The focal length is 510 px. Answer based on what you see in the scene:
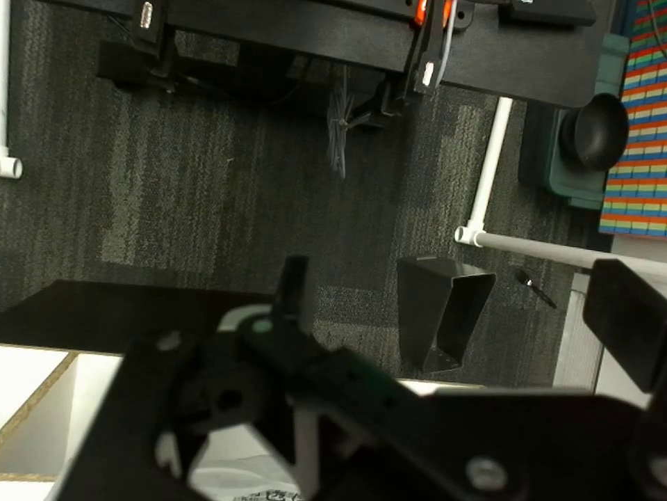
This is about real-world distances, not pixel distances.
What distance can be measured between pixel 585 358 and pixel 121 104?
1.33 m

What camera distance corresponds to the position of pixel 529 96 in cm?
49.4

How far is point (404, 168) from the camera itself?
1252mm

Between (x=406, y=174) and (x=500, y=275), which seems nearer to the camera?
(x=406, y=174)

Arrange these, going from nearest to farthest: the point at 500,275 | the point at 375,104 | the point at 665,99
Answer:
the point at 375,104, the point at 665,99, the point at 500,275

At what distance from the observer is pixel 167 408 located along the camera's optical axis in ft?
0.29

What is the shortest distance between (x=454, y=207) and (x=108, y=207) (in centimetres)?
81.3

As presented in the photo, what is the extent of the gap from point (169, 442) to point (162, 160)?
3.690ft

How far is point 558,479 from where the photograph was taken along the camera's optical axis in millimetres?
75

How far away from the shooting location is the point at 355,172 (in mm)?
1224

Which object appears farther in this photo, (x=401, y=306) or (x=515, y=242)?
(x=401, y=306)

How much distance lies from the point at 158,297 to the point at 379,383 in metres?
1.05

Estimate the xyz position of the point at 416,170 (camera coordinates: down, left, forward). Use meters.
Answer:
(-0.198, -0.207, 1.260)

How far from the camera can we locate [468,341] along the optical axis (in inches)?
44.69

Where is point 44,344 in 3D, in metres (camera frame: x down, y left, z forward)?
(0.128, 0.392, 0.710)

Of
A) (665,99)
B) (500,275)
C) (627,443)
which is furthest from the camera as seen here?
(500,275)

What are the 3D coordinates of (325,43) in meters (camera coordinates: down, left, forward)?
(-0.183, 0.007, 0.452)

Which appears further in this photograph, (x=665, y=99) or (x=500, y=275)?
(x=500, y=275)

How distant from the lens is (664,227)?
1082mm

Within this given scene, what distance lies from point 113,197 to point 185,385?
1.12 m

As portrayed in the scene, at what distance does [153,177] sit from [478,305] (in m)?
0.76

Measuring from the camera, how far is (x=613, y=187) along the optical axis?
1207 mm

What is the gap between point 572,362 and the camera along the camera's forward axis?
142.4 cm
